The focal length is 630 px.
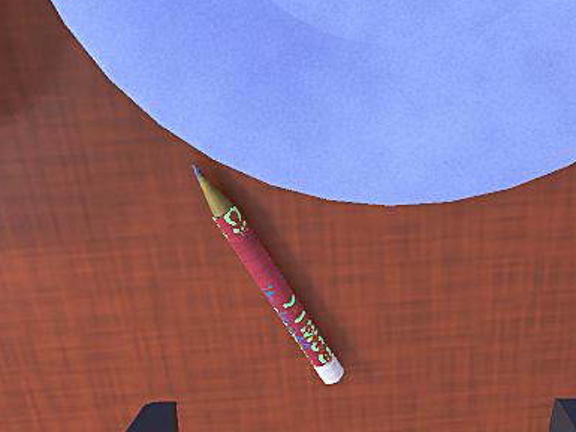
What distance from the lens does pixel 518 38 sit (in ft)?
0.59

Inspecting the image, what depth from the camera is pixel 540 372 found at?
0.25m

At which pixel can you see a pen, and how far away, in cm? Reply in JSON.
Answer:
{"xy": [270, 281], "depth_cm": 21.8}

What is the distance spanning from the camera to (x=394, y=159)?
18.8 cm

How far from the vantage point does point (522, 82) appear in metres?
0.18

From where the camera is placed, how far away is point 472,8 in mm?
180

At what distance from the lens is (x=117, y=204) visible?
215 mm

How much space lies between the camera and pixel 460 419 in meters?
0.26

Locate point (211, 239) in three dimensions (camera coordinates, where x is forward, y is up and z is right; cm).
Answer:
(22.1, -0.8, -2.6)

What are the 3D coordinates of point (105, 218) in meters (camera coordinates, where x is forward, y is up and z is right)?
(0.217, -0.001, -0.062)

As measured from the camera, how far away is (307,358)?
0.24 metres
